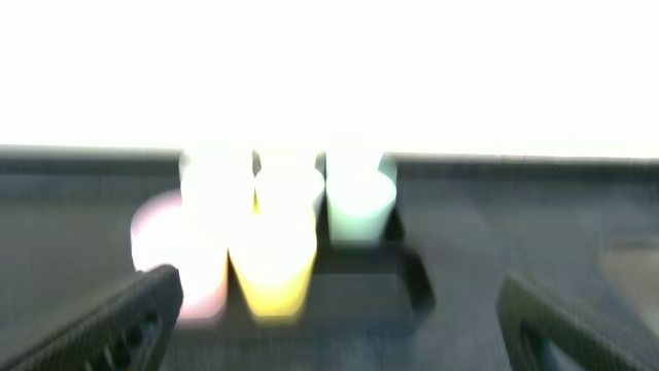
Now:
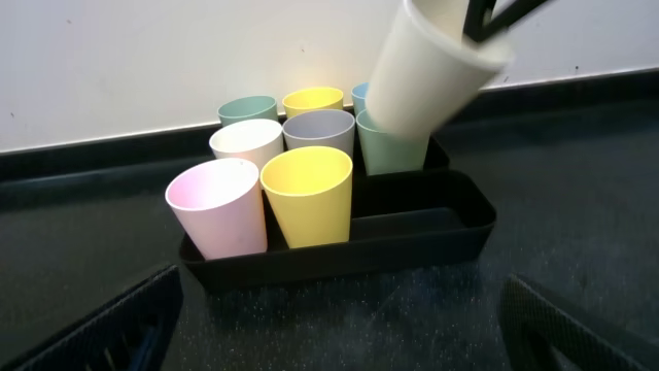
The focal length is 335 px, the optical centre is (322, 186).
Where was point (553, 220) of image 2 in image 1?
[484, 299]
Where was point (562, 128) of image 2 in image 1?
[507, 199]
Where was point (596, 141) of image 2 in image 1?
[532, 219]
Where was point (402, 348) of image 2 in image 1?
out of view
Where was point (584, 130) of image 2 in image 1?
[524, 205]
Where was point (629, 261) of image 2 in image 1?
hidden
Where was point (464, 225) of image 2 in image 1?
[409, 297]
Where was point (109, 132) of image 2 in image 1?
[72, 137]
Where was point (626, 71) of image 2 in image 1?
[566, 155]
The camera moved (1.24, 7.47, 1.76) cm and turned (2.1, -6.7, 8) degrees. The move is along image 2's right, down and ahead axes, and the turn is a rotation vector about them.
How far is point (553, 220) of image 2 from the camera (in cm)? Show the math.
Same point in image 1: (484, 299)
Lens distortion: small
Corrected for the turn = (484, 299) rotated by (-2.1, 6.7, -8) degrees = (555, 293)
Disparity in y = 293 − 220 = 73 px
Pixels from centre = 293 − 186 = 107 px
Depth = (focal length × move down − pixels from centre × move ahead) / disparity = (335 × 7.47 − 107 × 1.76) / 73 = (2502.45 − 188.32) / 73 = 2314.13 / 73 = 31.7 cm
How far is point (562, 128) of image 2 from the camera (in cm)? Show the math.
Same point in image 1: (507, 199)
Lens distortion: small
Corrected for the turn = (507, 199) rotated by (-2.1, 6.7, -8) degrees = (563, 182)
Disparity in y = 182 − 128 = 54 px
Pixels from centre = 182 − 186 = -4 px
Depth = (focal length × move down − pixels from centre × move ahead) / disparity = (335 × 7.47 − (-4) × 1.76) / 54 = (2502.45 − (-7.04)) / 54 = 2509.49 / 54 = 46.5 cm
